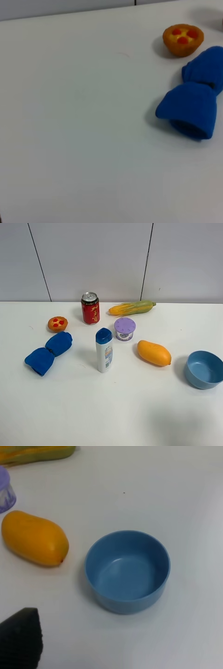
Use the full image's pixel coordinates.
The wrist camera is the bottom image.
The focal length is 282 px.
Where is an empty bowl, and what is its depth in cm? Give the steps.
Location: (127, 570)
Edge pixels: (113, 532), (145, 608)
Span in pixels = √((145 − 113)² + (608 − 532)²) = 82 px
True span ≈ 11.7 cm
Distance from the camera = focal length × true span ÷ span in pixels = 282 × 11.7 ÷ 82 = 40.2 cm
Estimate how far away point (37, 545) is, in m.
0.399
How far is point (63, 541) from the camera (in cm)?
42.1
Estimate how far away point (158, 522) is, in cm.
50.6
